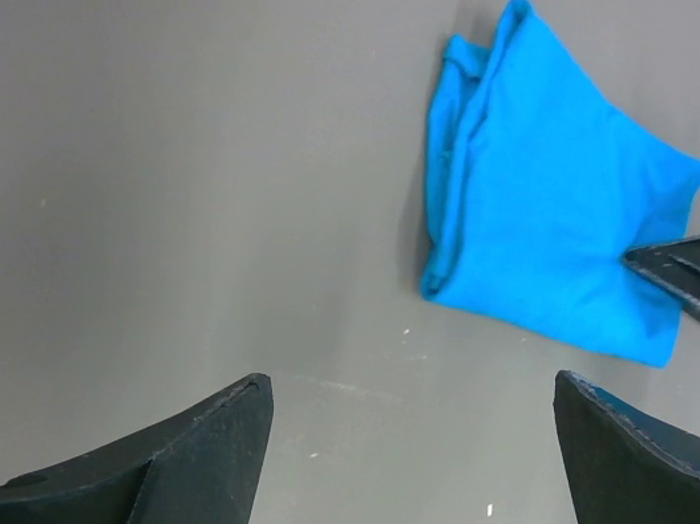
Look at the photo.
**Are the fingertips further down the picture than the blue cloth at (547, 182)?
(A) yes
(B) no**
(A)

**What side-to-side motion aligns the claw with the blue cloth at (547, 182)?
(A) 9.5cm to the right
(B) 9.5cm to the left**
(A)

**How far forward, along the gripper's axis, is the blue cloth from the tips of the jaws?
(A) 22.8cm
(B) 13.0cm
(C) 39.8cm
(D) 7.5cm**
(A)

